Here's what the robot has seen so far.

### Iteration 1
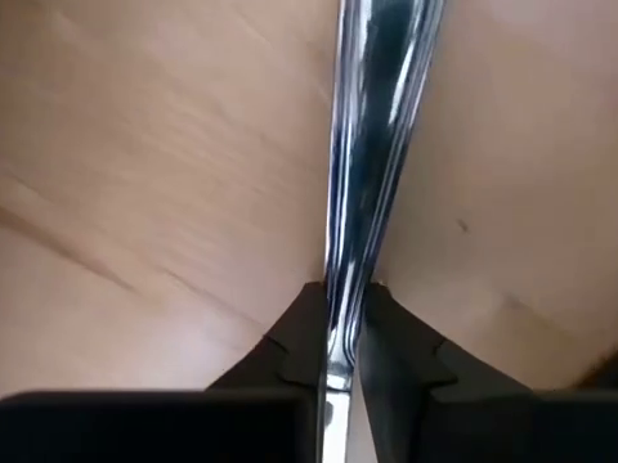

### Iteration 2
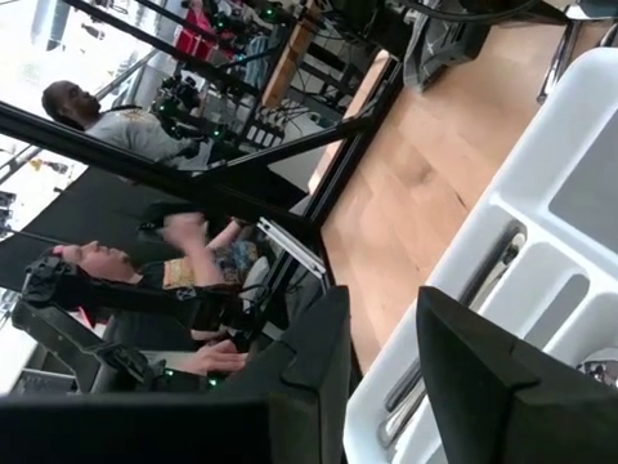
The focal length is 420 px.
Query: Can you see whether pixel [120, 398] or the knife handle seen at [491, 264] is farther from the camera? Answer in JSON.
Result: {"answer": "knife handle seen at [491, 264]"}
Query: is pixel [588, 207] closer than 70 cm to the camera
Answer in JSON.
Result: {"answer": true}
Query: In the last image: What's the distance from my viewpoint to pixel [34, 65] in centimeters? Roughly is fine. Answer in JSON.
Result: {"answer_cm": 379}
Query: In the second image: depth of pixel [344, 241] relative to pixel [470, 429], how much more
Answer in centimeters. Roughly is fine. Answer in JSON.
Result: {"answer_cm": 59}
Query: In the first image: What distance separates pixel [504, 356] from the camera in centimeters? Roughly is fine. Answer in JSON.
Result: {"answer_cm": 11}
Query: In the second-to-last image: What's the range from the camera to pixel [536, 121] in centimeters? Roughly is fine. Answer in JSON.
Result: {"answer_cm": 9}
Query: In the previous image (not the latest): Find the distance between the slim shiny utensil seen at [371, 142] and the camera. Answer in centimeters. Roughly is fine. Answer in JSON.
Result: {"answer_cm": 9}
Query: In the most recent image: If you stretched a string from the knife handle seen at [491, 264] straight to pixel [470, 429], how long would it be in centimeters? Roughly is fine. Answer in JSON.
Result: {"answer_cm": 30}
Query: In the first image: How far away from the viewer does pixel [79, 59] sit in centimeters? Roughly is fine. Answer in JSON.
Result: {"answer_cm": 10}
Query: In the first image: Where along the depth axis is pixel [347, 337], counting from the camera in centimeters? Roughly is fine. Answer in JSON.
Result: {"answer_cm": 11}
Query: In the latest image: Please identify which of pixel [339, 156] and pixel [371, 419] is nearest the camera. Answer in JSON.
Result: {"answer": "pixel [371, 419]"}
